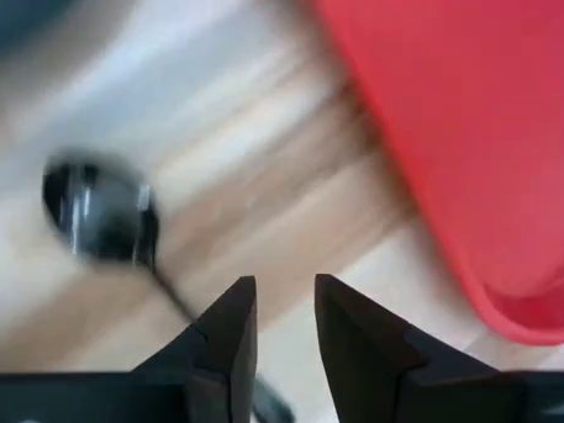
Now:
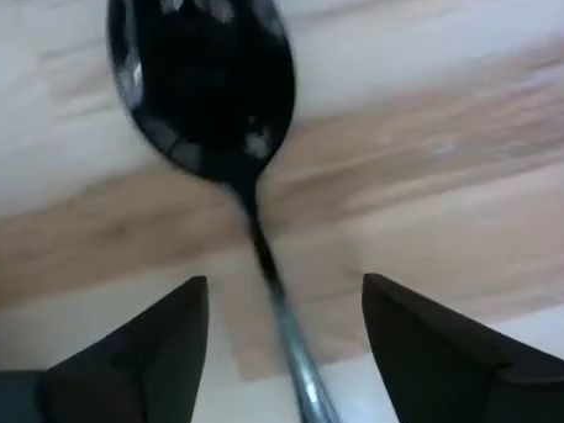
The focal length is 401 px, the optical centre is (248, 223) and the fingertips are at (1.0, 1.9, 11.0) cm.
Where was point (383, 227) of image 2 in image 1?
[232, 261]
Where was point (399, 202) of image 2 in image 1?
[235, 243]
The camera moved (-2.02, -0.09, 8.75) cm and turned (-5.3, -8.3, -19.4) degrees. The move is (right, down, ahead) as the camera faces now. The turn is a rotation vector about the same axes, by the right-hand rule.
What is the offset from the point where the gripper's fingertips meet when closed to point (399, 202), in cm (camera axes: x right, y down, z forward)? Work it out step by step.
Same point in image 1: (235, 243)
Lens distortion: small
Without the rotation = (235, 243) rotated by (5.3, 8.3, 19.4) degrees = (293, 211)
Shift in x = 293 − 399 = -106 px
Pixels from centre = 293 − 248 = 45 px
Depth = (focal length × move right − pixels from centre × move ahead) / shift = (401 × (-2.02) − 45 × 8.75) / (-106) = (-810.02 − 393.75) / (-106) = -1203.77 / (-106) = 11.4 cm
Right of the camera = (x − centre x) × depth / focal length = (399 − 248) × 11.4 / 401 = 4.3 cm
Down from the camera = (y − centre y) × depth / focal length = (202 − 223) × 11.4 / 401 = -0.6 cm
Offset = (right, down, depth) − fingertips = (4.3, -0.6, 11.4) − (1.0, 1.9, 11.0) = (3.3, -2.5, 0.4) cm
Would the fingertips close on that exact spot? no
